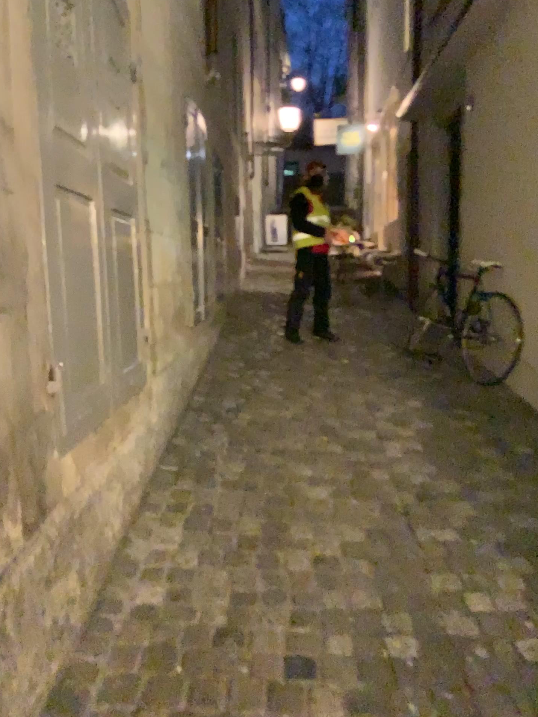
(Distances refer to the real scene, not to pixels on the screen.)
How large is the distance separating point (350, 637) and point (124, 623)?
2.27ft

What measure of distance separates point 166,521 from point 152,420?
653 mm

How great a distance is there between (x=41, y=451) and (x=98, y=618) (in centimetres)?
63

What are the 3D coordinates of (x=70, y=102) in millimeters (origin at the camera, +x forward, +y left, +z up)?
(1801, 604, 777)

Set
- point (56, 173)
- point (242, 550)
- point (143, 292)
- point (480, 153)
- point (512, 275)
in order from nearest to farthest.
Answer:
point (56, 173) < point (242, 550) < point (143, 292) < point (512, 275) < point (480, 153)

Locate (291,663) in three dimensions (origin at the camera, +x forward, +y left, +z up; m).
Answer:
(1.71, -0.06, -0.87)

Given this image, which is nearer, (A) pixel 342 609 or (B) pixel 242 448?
(A) pixel 342 609

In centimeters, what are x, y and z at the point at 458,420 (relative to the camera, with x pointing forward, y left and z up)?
(361, -114, -37)

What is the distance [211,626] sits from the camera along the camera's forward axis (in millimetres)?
1843

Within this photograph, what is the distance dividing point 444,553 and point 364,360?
9.28 feet

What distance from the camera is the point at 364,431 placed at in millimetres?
3506

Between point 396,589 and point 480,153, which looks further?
point 480,153

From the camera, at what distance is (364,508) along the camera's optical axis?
2.61 m

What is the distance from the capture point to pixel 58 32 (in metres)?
1.71

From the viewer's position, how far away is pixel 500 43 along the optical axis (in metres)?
4.00

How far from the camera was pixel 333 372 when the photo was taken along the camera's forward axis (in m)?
4.72

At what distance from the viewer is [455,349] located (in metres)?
4.97

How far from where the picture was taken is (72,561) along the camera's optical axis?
175cm

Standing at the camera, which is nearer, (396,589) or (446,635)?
(446,635)

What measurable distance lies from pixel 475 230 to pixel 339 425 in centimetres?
208

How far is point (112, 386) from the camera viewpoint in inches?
92.4

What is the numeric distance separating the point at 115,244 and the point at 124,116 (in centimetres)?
56

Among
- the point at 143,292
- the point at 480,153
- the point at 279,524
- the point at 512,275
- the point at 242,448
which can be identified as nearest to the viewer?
the point at 279,524
